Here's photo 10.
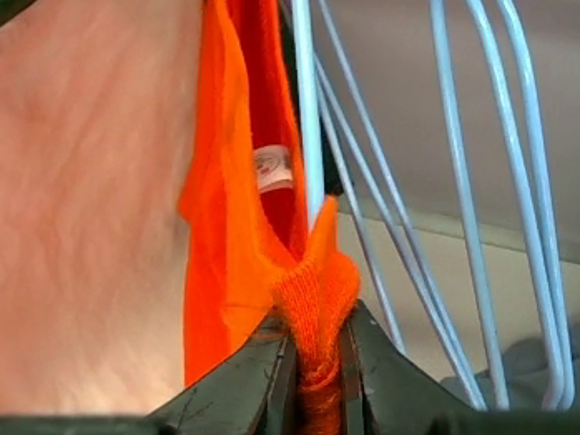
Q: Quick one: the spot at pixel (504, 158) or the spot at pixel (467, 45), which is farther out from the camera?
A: The spot at pixel (504, 158)
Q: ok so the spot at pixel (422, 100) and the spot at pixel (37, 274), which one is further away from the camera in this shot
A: The spot at pixel (422, 100)
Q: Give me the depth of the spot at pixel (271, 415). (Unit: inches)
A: 3.3 inches
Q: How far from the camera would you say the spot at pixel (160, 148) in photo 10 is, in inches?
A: 16.3 inches
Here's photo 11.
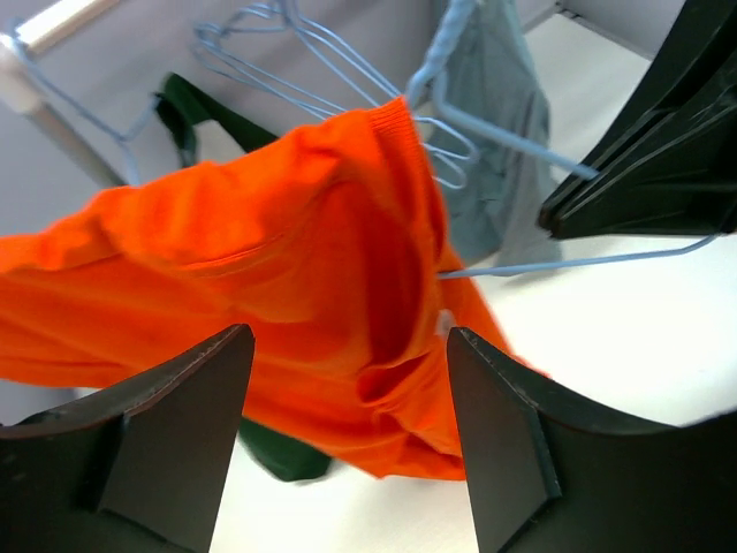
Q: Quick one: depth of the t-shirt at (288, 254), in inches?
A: 6.8 inches
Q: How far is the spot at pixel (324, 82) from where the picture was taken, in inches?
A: 28.5 inches
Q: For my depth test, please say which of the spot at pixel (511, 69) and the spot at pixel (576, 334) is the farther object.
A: The spot at pixel (576, 334)
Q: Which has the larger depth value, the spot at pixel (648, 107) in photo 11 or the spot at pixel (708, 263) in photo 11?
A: The spot at pixel (708, 263) in photo 11
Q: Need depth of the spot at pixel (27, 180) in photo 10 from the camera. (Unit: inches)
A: 13.8 inches
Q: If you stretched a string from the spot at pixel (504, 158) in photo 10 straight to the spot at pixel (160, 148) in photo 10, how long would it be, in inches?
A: 10.9 inches
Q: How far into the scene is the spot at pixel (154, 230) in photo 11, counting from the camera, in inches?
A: 6.1 inches
